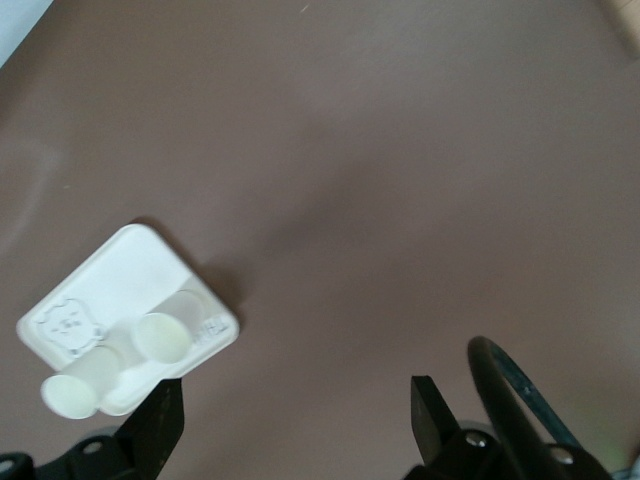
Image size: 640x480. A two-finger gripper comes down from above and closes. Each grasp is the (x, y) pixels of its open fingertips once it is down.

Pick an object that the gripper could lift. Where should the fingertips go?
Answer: [[142, 312], [194, 351]]

